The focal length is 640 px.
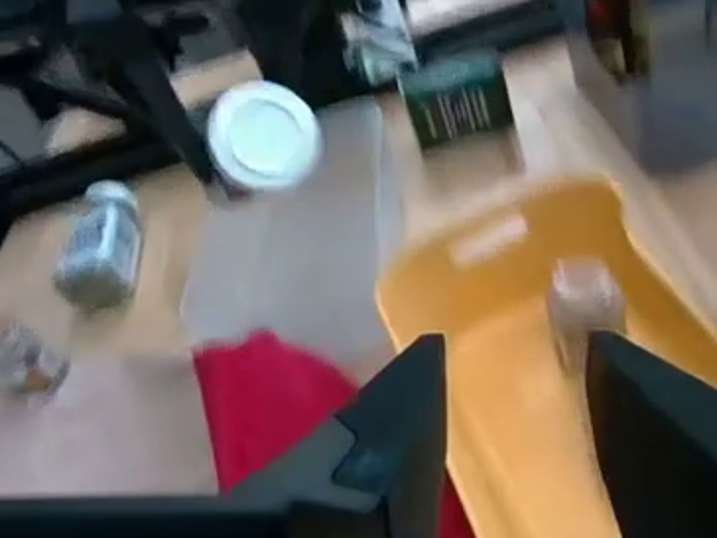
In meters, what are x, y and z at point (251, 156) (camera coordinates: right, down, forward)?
(-0.044, -0.047, 0.277)

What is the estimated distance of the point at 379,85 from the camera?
0.610 metres

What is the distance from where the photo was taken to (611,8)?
0.444 metres

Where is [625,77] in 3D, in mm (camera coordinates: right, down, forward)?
(215, -154, 486)

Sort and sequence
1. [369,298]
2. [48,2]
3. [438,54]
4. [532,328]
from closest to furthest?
1. [48,2]
2. [532,328]
3. [369,298]
4. [438,54]

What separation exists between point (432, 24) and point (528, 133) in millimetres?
203

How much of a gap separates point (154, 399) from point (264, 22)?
266mm

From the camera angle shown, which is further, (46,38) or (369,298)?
(369,298)

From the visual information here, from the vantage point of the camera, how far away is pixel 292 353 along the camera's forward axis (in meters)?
0.363

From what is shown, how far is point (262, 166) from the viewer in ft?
0.906

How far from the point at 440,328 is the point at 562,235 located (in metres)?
0.090

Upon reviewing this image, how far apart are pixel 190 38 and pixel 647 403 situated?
0.293 m

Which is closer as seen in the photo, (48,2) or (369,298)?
(48,2)

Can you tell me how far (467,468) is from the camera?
0.963 ft

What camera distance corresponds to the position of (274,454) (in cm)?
32.6

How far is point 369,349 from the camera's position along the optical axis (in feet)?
1.362

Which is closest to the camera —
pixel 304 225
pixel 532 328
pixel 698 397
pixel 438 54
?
pixel 698 397

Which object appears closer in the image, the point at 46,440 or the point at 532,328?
the point at 532,328

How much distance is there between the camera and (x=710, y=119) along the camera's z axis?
1.267 feet

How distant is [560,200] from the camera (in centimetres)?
34.5

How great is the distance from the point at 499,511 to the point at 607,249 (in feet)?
0.505

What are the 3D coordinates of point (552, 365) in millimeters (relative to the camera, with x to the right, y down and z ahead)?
(111, 55, 355)

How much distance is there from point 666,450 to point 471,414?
28.9cm
